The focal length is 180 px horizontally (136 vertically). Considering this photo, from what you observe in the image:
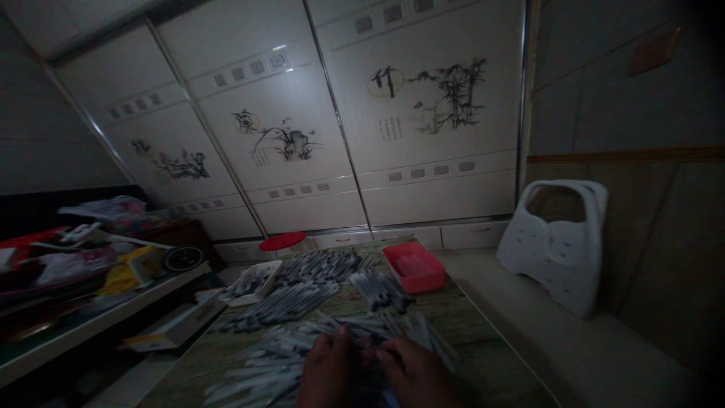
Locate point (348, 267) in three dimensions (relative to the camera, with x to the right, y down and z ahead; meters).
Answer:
(-0.057, 0.278, 0.645)

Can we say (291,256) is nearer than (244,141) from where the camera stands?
Yes

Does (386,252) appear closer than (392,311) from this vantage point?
No

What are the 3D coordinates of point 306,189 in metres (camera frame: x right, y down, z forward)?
(-0.474, -0.220, 1.479)

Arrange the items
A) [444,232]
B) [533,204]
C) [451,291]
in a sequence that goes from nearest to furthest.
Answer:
[451,291], [533,204], [444,232]

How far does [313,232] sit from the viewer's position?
168.9cm

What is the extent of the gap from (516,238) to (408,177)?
790mm

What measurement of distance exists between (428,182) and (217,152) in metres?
1.690

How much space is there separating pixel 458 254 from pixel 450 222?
0.317m

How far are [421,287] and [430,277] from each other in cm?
4.1

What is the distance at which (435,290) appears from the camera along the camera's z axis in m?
0.482

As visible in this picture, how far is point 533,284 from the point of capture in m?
1.035

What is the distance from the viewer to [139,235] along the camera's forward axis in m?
1.532

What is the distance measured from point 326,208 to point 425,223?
805 mm

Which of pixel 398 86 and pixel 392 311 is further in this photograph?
pixel 398 86

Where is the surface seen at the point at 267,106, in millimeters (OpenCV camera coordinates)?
(-658, -927, 1231)

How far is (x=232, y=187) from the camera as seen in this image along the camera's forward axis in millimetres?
1628

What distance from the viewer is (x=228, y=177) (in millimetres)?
1578

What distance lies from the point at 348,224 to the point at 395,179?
0.612 m

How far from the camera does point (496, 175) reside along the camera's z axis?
1.151m

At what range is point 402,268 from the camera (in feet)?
1.976

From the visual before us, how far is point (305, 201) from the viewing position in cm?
154.0

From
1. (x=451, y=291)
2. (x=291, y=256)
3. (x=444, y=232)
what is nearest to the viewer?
(x=451, y=291)
